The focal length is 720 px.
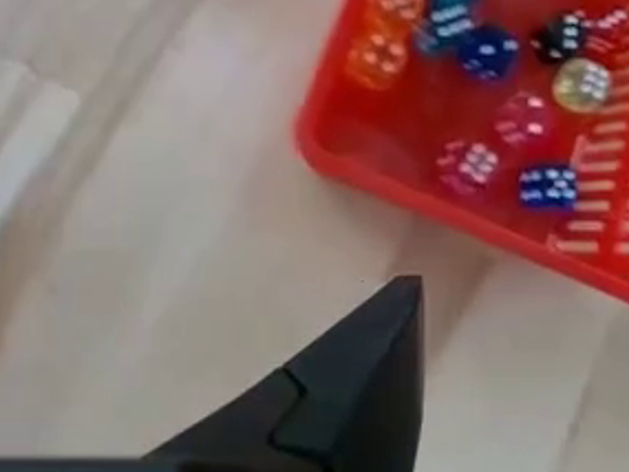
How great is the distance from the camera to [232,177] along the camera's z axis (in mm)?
207

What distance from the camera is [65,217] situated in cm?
19.7

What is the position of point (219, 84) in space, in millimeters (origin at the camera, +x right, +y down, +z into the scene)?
(-25, -43, 208)

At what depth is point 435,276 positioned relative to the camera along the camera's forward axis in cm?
22.1

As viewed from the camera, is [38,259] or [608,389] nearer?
[38,259]

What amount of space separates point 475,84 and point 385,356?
16.1 centimetres

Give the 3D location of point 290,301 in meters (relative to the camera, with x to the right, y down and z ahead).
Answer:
(-0.006, 0.018, 0.210)

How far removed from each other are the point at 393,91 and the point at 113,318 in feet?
0.33

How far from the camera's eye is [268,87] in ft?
0.69

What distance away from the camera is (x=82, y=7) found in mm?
200

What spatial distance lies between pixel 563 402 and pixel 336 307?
85mm

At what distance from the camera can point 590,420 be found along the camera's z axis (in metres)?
0.23

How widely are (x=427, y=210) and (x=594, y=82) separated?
99mm

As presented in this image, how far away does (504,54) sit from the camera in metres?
0.21

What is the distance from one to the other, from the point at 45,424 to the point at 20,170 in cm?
6.3

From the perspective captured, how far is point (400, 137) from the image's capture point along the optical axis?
21.5 centimetres

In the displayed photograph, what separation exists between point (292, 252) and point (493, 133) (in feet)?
0.24

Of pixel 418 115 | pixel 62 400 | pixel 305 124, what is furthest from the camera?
pixel 418 115

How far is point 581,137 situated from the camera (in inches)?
9.05

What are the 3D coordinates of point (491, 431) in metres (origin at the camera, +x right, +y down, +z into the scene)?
(0.056, 0.062, 0.223)

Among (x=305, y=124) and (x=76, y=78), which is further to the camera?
(x=76, y=78)

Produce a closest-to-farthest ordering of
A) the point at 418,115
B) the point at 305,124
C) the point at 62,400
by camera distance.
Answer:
the point at 305,124
the point at 62,400
the point at 418,115

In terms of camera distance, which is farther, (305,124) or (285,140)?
(285,140)
